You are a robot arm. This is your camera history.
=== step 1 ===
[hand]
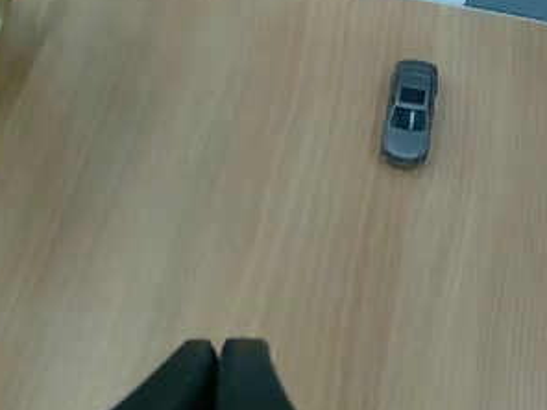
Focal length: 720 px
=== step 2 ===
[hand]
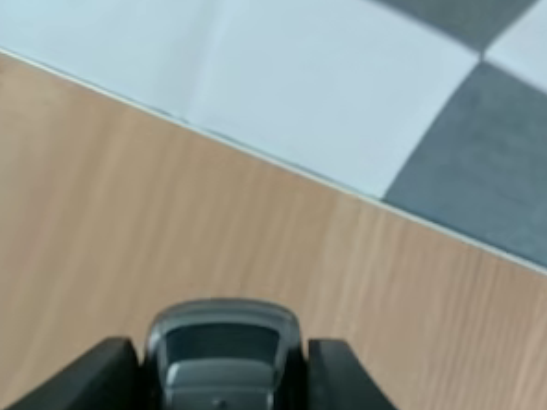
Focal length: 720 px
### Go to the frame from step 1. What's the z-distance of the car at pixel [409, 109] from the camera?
39.4cm

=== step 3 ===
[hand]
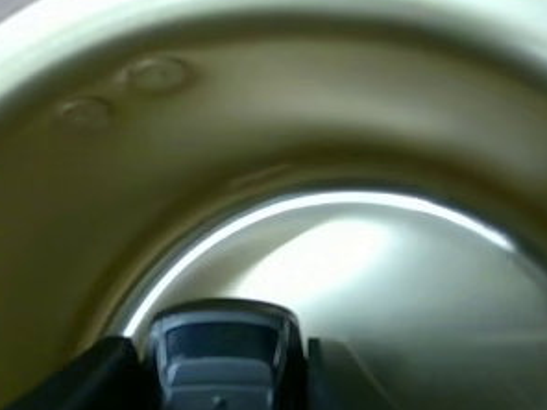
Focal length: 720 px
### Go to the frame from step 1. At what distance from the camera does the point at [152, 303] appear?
37.3cm

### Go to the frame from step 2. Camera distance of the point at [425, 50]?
20.1cm

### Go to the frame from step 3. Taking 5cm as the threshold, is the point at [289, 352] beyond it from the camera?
Yep

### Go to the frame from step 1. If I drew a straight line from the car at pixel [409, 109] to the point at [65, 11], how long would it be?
22.3cm

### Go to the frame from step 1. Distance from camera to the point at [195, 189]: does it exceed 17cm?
Yep

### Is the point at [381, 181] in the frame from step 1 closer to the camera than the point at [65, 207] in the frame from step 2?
Nope

